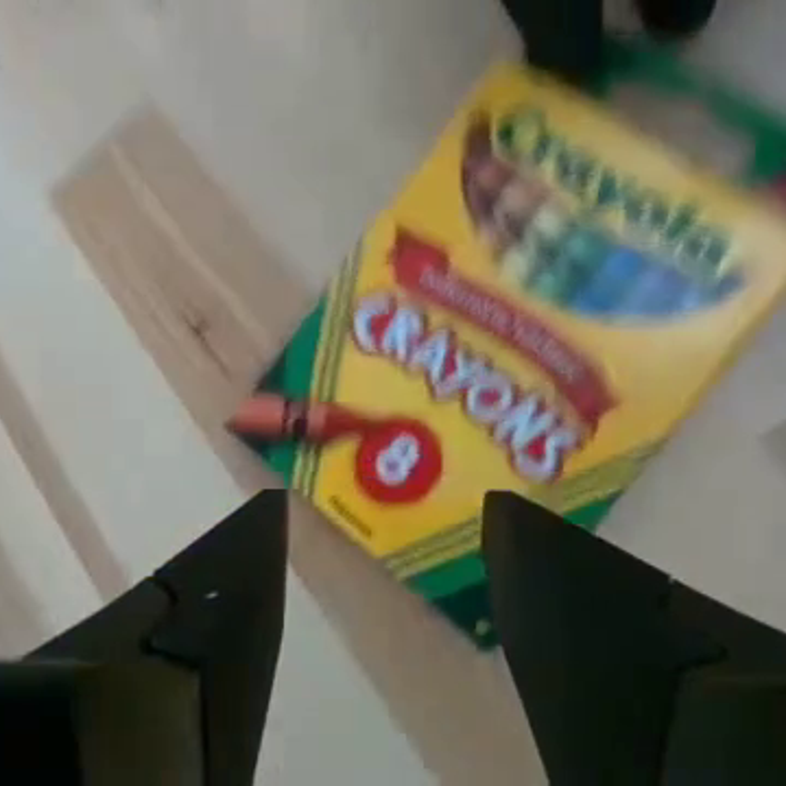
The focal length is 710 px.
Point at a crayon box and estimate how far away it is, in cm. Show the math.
Location: (568, 271)
Edges: (349, 533), (716, 88)
Size in pixels = sqrt((716 - 349)**2 + (533 - 88)**2) = 577 px
True size ~ 11.9 cm
Depth = focal length * true size / size in pixels = 710 * 11.9 / 577 = 14.6 cm
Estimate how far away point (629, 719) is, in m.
0.065
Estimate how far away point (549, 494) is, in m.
0.141
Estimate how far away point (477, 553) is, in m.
0.144
